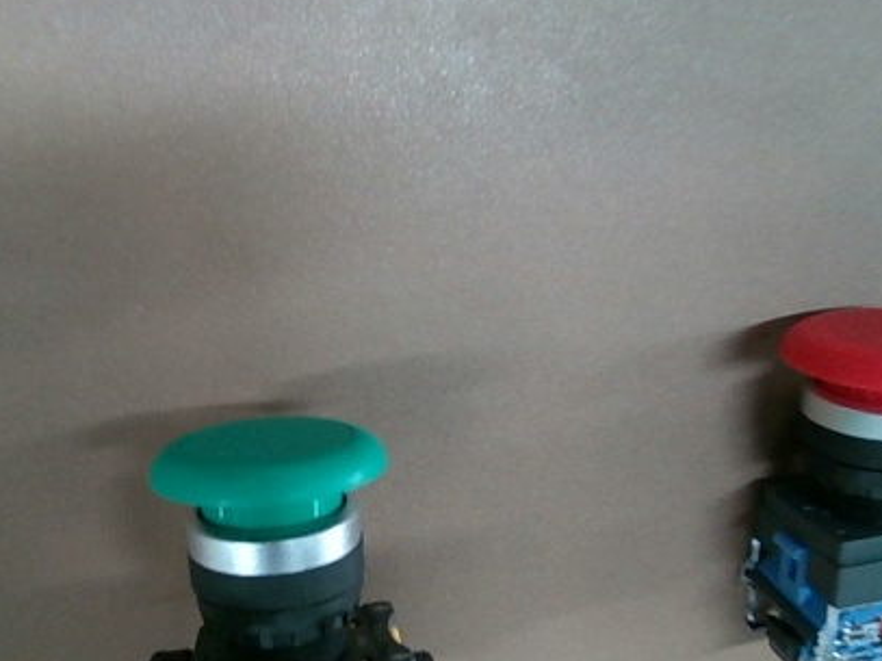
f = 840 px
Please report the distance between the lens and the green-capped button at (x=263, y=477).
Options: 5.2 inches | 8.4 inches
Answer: 5.2 inches
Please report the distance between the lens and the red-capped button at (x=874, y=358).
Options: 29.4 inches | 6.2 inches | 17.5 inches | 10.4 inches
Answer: 6.2 inches
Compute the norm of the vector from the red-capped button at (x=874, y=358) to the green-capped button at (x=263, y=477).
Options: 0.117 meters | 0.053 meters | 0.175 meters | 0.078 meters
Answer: 0.117 meters
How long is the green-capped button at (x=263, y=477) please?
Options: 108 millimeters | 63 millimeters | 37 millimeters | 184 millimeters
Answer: 37 millimeters
